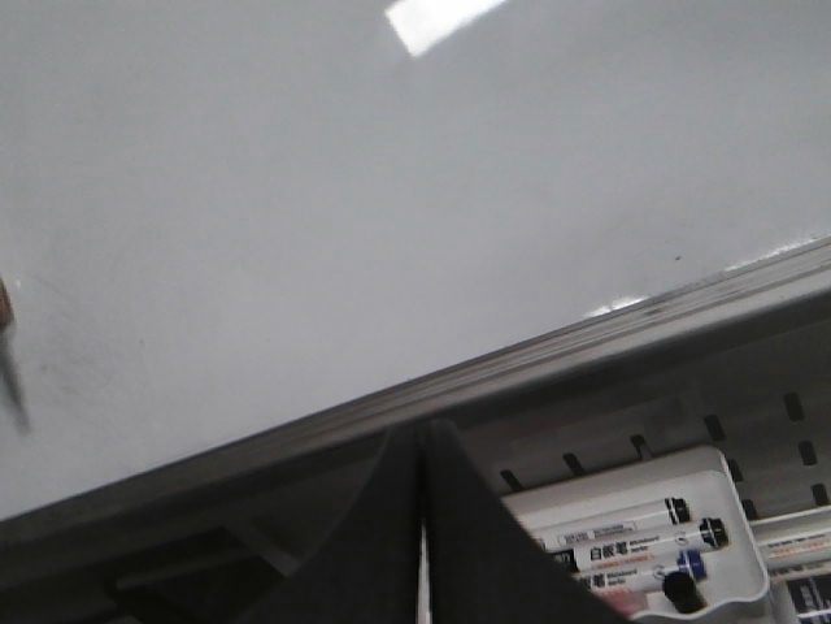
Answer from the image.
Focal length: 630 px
Operator: How far ahead, along the approach direction, is the marker at [708, 536] from the gripper fingers?
[A] 0.17 m
[B] 0.05 m
[C] 0.03 m
[D] 0.09 m
Robot: [A] 0.17 m
Operator: Lateral offset direction of the marker at [708, 536] relative to the TCP: left or right?
[A] right
[B] left
Robot: [A] right
Operator: How far above or below the gripper's pointing line does the marker at [708, 536] sit in the in-hand camera?
[A] 0.17 m up
[B] 0.17 m down
Robot: [B] 0.17 m down
